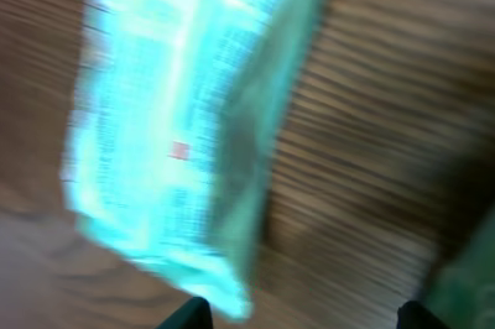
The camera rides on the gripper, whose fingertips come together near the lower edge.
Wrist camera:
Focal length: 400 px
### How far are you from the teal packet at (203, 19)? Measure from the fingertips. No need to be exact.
3 in.

